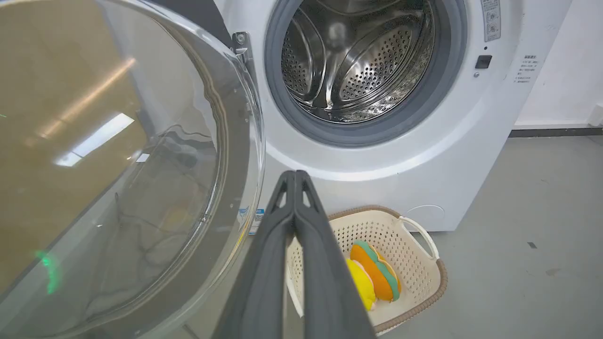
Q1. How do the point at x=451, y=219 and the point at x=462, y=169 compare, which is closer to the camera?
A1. point at x=462, y=169

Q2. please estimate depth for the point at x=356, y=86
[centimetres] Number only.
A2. 75.6

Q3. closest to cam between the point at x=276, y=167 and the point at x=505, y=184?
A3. point at x=276, y=167

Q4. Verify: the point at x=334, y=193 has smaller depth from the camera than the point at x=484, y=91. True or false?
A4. false

